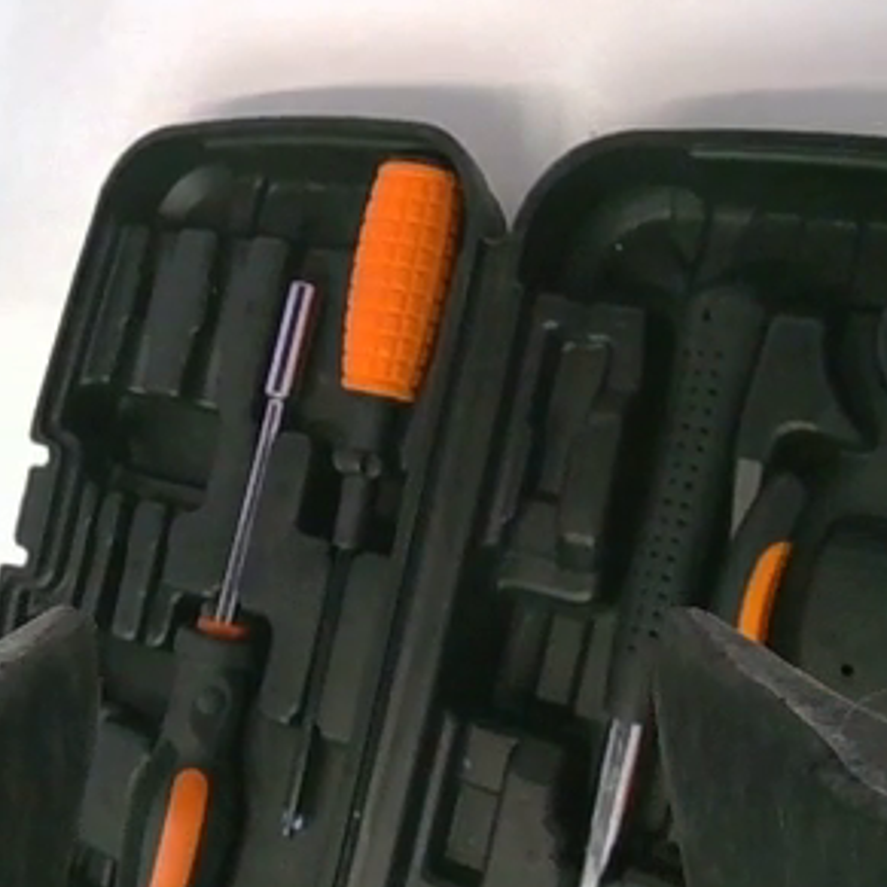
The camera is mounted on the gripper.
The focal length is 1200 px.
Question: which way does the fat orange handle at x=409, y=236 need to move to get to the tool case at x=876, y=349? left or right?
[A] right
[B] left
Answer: A

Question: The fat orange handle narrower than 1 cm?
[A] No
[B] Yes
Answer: A

